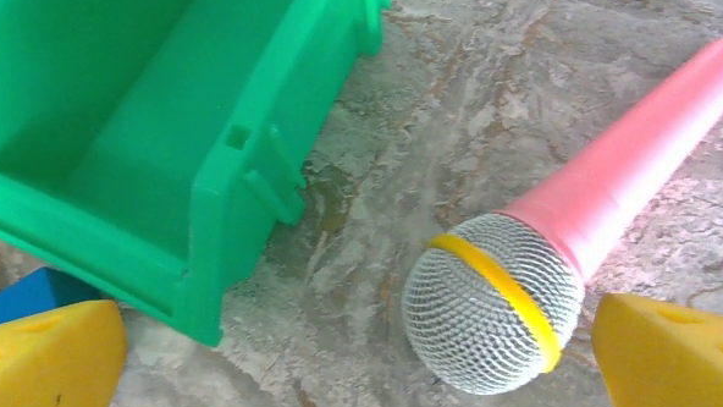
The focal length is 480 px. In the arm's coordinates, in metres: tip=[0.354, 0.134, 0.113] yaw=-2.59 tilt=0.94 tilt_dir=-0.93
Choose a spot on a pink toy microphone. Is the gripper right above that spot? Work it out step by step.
Pink toy microphone: at (500, 300)
Going straight down, the gripper lands at: (391, 357)
Error right in the picture ≈ 0.034 m
Error up in the picture ≈ 0.010 m
Picture right, in the arm's axes = (cos(yaw), sin(yaw)) = (cos(-2.59), sin(-2.59)) = (-0.852, -0.524)
Picture up, in the arm's axes = (-sin(yaw), cos(yaw)) = (0.524, -0.852)
Move = error right · picture right + error up · picture up = 0.034 · (-0.852, -0.524) + 0.010 · (0.524, -0.852) = (-0.024, -0.026) m
Target = tip + move = (0.354, 0.134) + (-0.024, -0.026) = (0.330, 0.108) m
Distance to move = √((-0.024)² + (-0.026)²) = 0.035 m
Lined up (within 0.02 m)? 0.035 ≥ 0.02, so no
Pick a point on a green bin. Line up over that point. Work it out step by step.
Green bin: at (145, 91)
Going straight down, the gripper lands at: (391, 357)
Error right in the picture ≈ -0.114 m
Error up in the picture ≈ 0.120 m
Picture right, in the arm's axes = (cos(yaw), sin(yaw)) = (cos(-2.59), sin(-2.59)) = (-0.852, -0.524)
Picture up, in the arm's axes = (-sin(yaw), cos(yaw)) = (0.524, -0.852)
Move = error right · picture right + error up · picture up = -0.114 · (-0.852, -0.524) + 0.120 · (0.524, -0.852) = (0.160, -0.043) m
Target = tip + move = (0.354, 0.134) + (0.160, -0.043) = (0.514, 0.091) m
Distance to move = √(0.160² + (-0.043)²) = 0.166 m
Lined up to begin with (within 0.02 m)? 0.166 ≥ 0.02, so no
